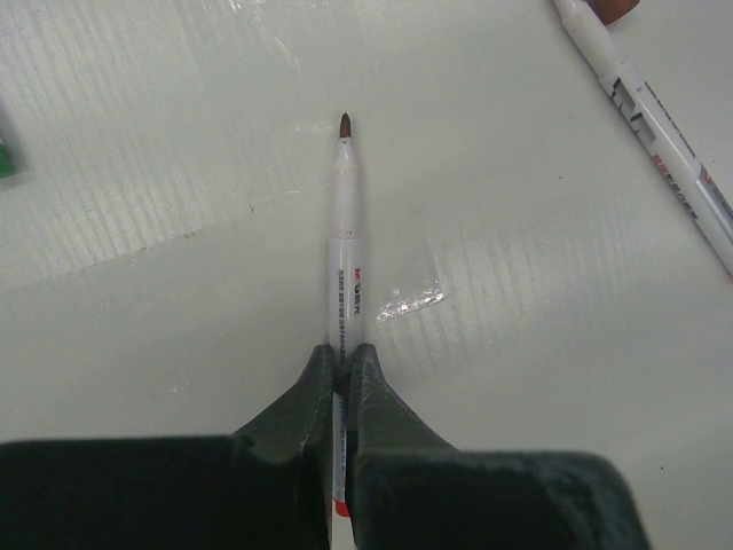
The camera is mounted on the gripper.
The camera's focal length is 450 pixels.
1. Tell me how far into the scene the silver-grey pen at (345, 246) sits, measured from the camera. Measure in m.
0.139
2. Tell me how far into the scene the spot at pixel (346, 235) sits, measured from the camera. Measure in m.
0.138
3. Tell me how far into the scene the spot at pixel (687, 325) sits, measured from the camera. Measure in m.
0.168
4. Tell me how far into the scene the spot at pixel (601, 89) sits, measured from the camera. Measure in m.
0.141
